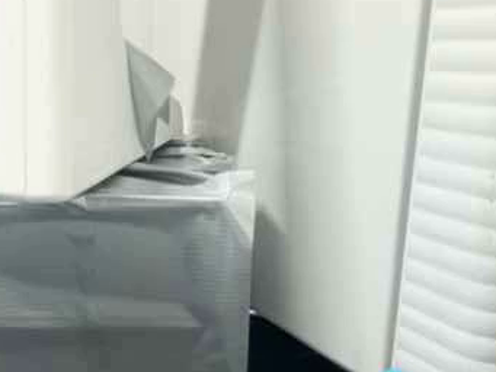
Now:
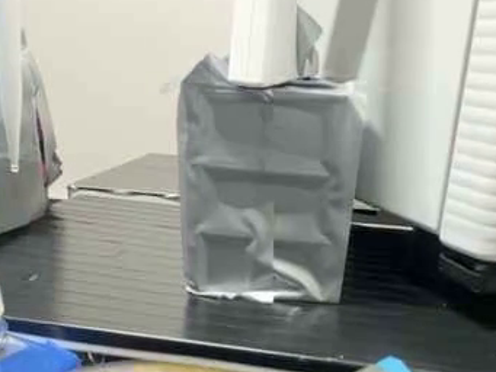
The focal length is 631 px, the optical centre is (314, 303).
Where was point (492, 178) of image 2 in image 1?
[475, 333]
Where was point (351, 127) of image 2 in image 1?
[231, 249]
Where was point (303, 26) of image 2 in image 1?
[139, 76]
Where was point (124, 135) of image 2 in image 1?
out of view
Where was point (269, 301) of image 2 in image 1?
out of view
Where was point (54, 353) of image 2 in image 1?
out of view
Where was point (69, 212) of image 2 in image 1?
out of view
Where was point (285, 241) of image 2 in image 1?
out of view
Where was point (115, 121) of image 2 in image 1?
out of view
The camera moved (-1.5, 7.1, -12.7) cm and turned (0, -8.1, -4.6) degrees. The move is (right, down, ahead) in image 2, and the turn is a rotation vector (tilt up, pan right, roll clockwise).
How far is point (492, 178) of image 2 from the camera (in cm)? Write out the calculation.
Match in image 1: (475, 333)
Lens distortion: small
Without the rotation = (475, 333) rotated by (0, 8.1, 4.6) degrees = (571, 352)
Disparity in y = 352 - 178 = 174 px
Pixels from centre = 352 - 303 = 49 px
Depth = (focal length * move down - pixels from centre * move ahead) / disparity = (631 * 7.1 - 49 * (-12.7)) / 174 = (4480.1 - (-622.3)) / 174 = 5102.4 / 174 = 29.3 cm
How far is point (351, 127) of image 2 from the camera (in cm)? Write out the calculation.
Match in image 1: (231, 249)
Lens distortion: small
Without the rotation = (231, 249) rotated by (0, 8.1, 4.6) degrees = (325, 247)
Disparity in y = 247 - 127 = 120 px
Pixels from centre = 247 - 303 = -56 px
Depth = (focal length * move down - pixels from centre * move ahead) / disparity = (631 * 7.1 - (-56) * (-12.7)) / 120 = (4480.1 - 711.2) / 120 = 3768.9 / 120 = 31.4 cm
